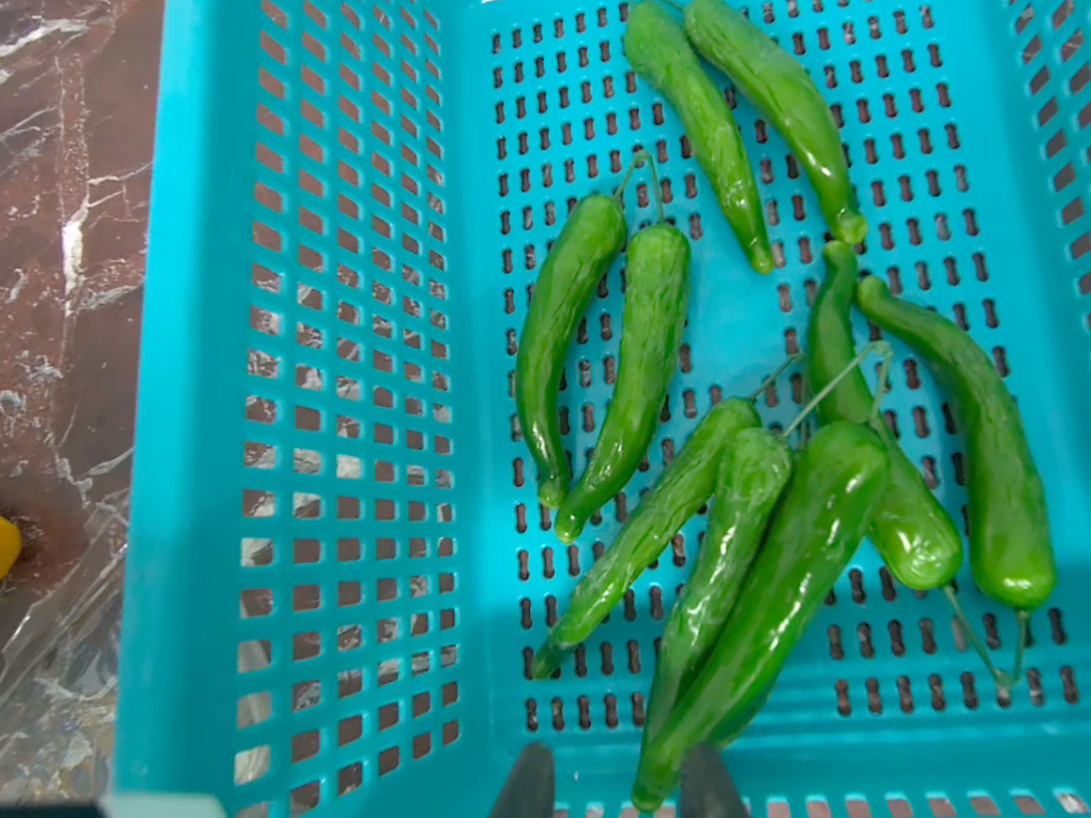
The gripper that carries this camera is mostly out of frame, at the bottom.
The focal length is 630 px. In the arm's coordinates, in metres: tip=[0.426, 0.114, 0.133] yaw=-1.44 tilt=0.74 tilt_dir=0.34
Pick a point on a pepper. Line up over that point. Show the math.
Pepper: pixel (737, 47)
Where the gripper would land: (674, 690)
Offset right in the image ≈ 0.025 m
Offset up in the image ≈ 0.191 m
Image right, in the arm's axes = (cos(yaw), sin(yaw)) = (cos(-1.44), sin(-1.44)) = (0.130, -0.991)
Image up, in the arm's axes = (-sin(yaw), cos(yaw)) = (0.991, 0.130)
Move = offset right × image right + offset up × image up = 0.025 × (0.130, -0.991) + 0.191 × (0.991, 0.130) = (0.193, 0.000) m
Target = tip + move = (0.426, 0.114) + (0.193, 0.000) = (0.619, 0.114) m
Length of the move = √(0.193² + 0.000²) = 0.193 m
Lined up to begin with (within 0.02 m)? 0.193 ≥ 0.02, so no
